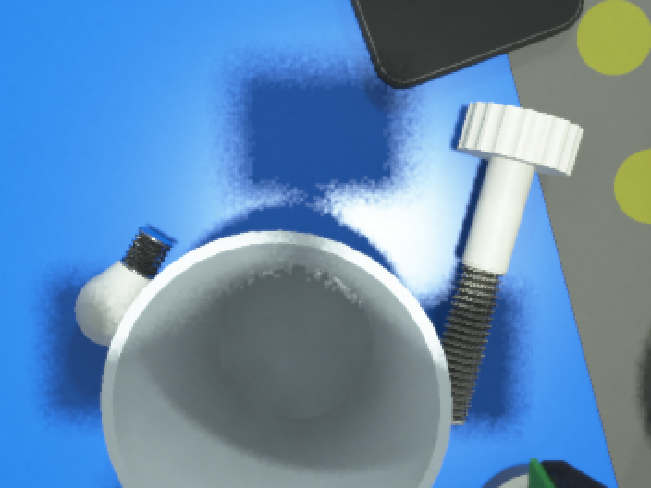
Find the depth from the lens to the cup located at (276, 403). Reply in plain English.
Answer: That's 30.5 centimeters.
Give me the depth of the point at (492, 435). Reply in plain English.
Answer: About 30.8 centimeters.
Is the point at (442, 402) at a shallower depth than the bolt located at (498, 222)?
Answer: yes
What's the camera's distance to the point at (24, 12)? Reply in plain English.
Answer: Somewhere near 30.2 centimeters.
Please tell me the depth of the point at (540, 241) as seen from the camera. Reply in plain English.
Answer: Close to 30.4 centimeters.
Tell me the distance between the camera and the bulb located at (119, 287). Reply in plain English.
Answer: Roughly 28.5 centimeters from the viewpoint.
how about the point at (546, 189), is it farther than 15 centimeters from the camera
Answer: yes
